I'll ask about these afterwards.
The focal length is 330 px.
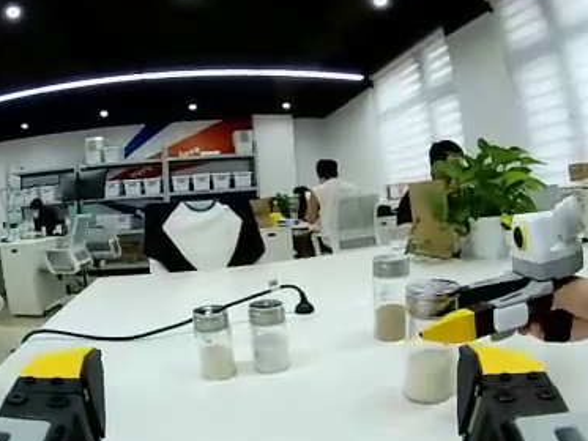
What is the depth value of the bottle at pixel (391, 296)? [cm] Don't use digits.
Forty-five centimetres.
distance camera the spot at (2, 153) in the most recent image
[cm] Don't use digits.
Three hundred ninety-eight centimetres.
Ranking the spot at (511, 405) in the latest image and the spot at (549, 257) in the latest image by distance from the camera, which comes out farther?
The spot at (549, 257) in the latest image.
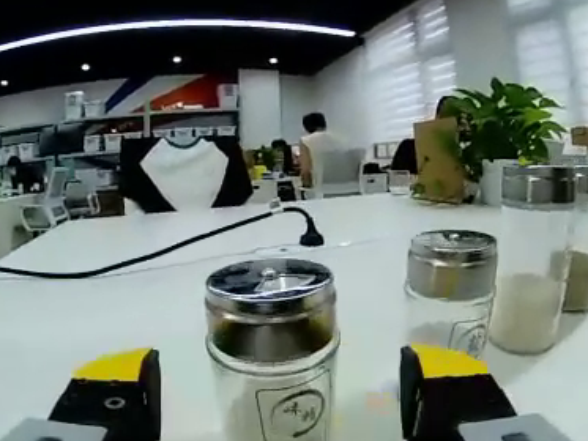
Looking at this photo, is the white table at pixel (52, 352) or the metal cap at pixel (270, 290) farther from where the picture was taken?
The white table.
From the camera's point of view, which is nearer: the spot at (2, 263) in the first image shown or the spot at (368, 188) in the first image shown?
The spot at (2, 263) in the first image shown.
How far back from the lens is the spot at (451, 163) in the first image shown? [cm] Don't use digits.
Ninety-five centimetres.
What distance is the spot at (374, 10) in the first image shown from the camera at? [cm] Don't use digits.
Two hundred eighty-two centimetres.
